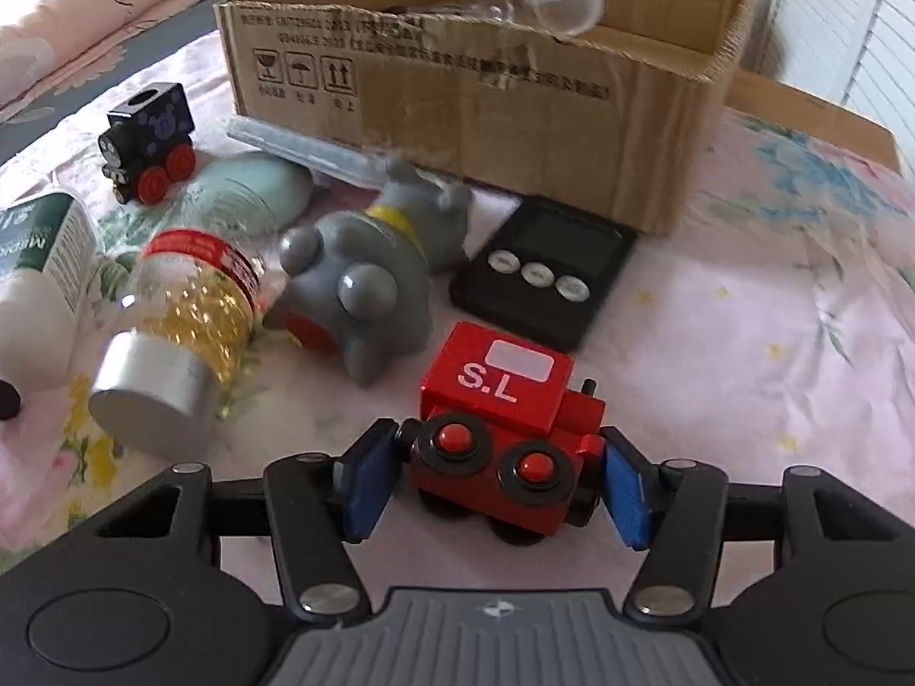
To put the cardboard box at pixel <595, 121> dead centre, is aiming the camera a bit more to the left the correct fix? no
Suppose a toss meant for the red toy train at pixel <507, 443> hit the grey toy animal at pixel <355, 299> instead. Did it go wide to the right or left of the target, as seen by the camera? left
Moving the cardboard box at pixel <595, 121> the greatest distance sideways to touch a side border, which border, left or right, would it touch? left
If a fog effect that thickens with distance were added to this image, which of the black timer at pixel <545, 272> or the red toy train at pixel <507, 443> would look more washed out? the black timer
